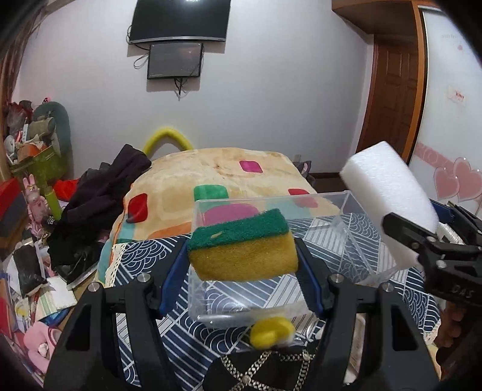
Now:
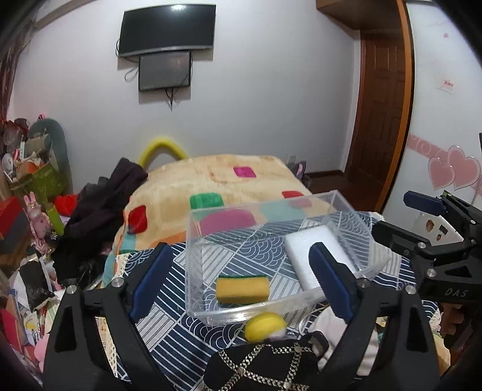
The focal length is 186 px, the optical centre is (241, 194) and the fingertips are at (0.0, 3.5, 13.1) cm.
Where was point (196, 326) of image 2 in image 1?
[196, 328]
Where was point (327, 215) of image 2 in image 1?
[337, 216]
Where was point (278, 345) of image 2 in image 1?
[286, 352]
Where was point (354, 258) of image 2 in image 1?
[365, 263]
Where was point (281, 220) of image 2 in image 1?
[289, 217]
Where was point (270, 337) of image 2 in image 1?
[278, 343]
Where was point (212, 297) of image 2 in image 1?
[215, 297]
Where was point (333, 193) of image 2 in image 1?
[347, 193]
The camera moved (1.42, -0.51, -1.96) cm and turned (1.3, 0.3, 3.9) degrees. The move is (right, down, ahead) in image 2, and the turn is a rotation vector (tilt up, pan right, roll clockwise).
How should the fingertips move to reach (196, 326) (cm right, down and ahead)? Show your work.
Same point in image 1: (196, 328)
Lens distortion: too large to triangulate
Depth ≈ 18.9 cm
Right of the camera ≈ -5.9 cm
Down from the camera ≈ 17.1 cm
Offset = (right, down, depth) − fingertips = (-5.9, 17.1, 18.9) − (0.0, 3.5, 13.1) = (-5.9, 13.6, 5.8) cm
Would closing now pinch that exact spot? no
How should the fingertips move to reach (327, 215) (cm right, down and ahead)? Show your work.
Same point in image 1: (337, 216)
Lens distortion: too large to triangulate
Depth ≈ 32.6 cm
Right of the camera ≈ 16.3 cm
Down from the camera ≈ 4.1 cm
Offset = (right, down, depth) − fingertips = (16.3, 4.1, 32.6) − (0.0, 3.5, 13.1) = (16.3, 0.6, 19.5) cm
Would closing now pinch that exact spot? no
